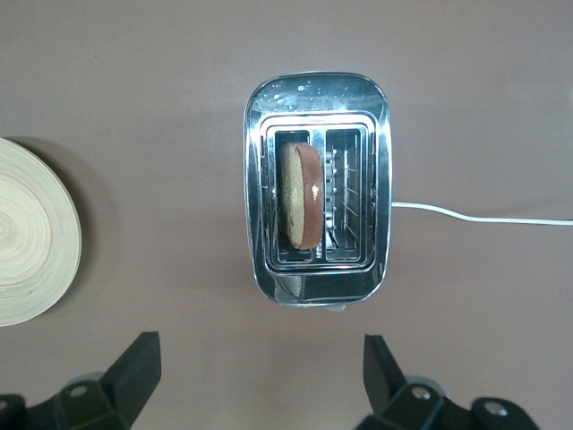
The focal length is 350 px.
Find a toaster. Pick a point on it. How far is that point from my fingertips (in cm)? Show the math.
Where the fingertips would meet: pixel (265, 342), depth ≈ 16.4 cm
Toaster: pixel (335, 112), depth ≈ 34.7 cm
Forward = object depth − fingertip depth = 34.7 − 16.4 = 18.3 cm
Right of the fingertips ≈ 5.7 cm
Down from the fingertips ≈ -16.4 cm
Straight-line distance = √(forward² + right² + down²) = √(18.3² + 5.7² + (-16.4)²) = 25.2 cm
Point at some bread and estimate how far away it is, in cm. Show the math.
Location: (301, 170)
Opposite edges: (300, 142), (303, 249)
Size in pixels = √((303 − 300)² + (249 − 142)²) = 107 px
Actual size ≈ 10.2 cm
Depth = focal length × actual size ÷ size in pixels = 350 × 10.2 ÷ 107 = 33.4 cm
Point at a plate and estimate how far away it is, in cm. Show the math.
Location: (40, 232)
Opposite edges: (40, 159), (40, 313)
Size in pixels = 313 − 159 = 154 px
Actual size ≈ 24.2 cm
Depth = focal length × actual size ÷ size in pixels = 350 × 24.2 ÷ 154 = 55.0 cm
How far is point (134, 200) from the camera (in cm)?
55.0
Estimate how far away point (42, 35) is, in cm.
50.8
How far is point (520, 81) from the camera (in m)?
0.515
